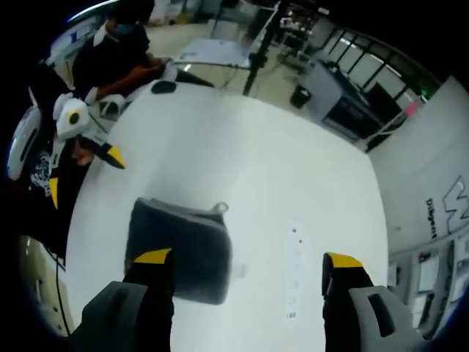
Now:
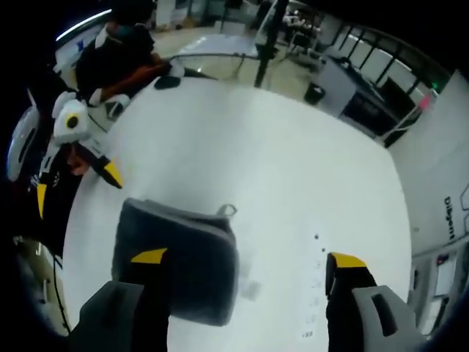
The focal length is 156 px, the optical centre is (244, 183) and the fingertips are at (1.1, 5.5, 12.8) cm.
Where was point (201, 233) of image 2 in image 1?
[202, 226]
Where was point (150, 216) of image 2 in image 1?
[159, 212]
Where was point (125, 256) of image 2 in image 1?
[136, 249]
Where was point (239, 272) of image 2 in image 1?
[233, 258]
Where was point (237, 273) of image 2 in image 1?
[231, 260]
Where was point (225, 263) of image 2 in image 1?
[222, 251]
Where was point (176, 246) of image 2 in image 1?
[181, 237]
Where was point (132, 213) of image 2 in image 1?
[143, 210]
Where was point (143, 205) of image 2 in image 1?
[152, 203]
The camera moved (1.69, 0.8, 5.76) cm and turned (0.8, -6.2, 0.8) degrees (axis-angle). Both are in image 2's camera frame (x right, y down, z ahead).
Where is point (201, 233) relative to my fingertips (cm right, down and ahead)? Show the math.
Same point in image 1: (202, 226)
Lens distortion: small
Corrected for the turn = (202, 226) rotated by (-0.8, 6.2, -0.8) degrees = (220, 228)
Parallax in x = 220 - 201 = 19 px
Pixels from centre = 220 - 244 = -24 px
Depth = (focal length · move right - pixels from centre · move ahead) / parallax = (156 · 1.69 - (-24) · 5.76) / 19 = (263.64 - (-138.24)) / 19 = 401.88 / 19 = 21.2 cm
Right of the camera ≈ -6.3 cm
Down from the camera ≈ 7.3 cm
From the fingertips = (right, down, depth) - fingertips = (-6.3, 7.3, 21.2) - (1.1, 5.5, 12.8) = (-7.4, 1.8, 8.4) cm
Between the fingers? no
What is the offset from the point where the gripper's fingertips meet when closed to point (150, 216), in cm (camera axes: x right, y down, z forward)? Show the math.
Same point in image 1: (159, 212)
Lens distortion: too large to triangulate
Depth by eye ≈ 19.3 cm
Right of the camera ≈ -13.6 cm
Down from the camera ≈ 4.9 cm
From the fingertips = (right, down, depth) - fingertips = (-13.6, 4.9, 19.3) - (1.1, 5.5, 12.8) = (-14.7, -0.6, 6.5) cm
Between the fingers? no
